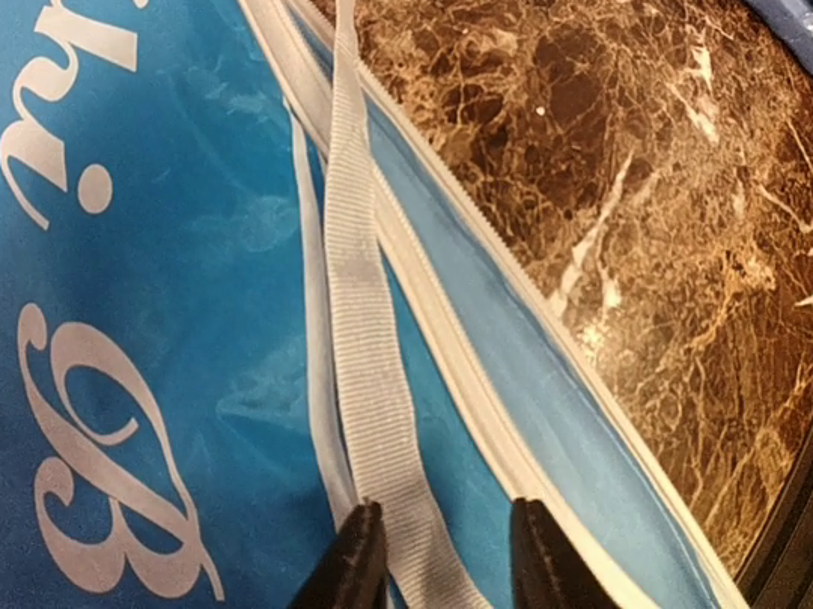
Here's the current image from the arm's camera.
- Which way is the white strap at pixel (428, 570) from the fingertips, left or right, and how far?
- 0.5 centimeters left.
